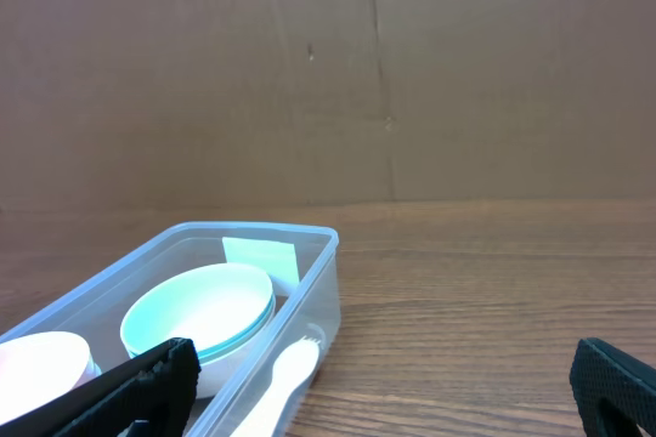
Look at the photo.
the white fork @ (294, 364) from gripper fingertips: 0.26 meters
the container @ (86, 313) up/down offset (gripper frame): 0.13 meters down
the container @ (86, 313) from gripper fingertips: 0.31 meters
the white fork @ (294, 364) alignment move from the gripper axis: 0.07 meters to the left / 0.18 meters down
